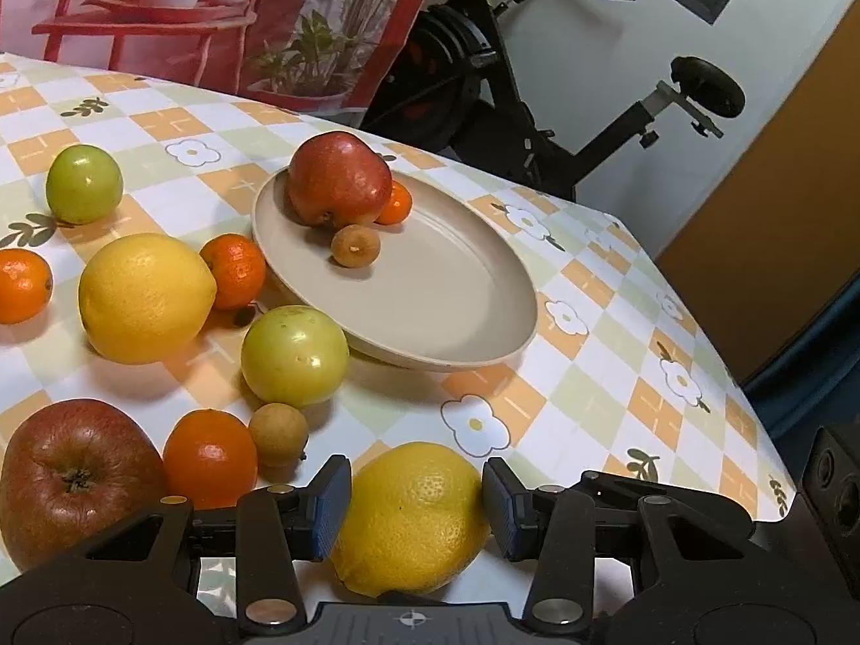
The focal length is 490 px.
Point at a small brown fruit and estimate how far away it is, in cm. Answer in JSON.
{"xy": [354, 246], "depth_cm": 27.9}
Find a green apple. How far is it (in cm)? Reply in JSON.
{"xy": [294, 357], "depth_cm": 19.7}
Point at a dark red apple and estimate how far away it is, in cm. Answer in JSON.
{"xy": [76, 484], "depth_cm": 10.8}
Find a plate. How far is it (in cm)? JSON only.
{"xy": [456, 305], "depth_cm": 32.2}
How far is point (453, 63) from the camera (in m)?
1.162
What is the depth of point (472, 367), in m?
0.253
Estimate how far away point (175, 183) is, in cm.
28.8
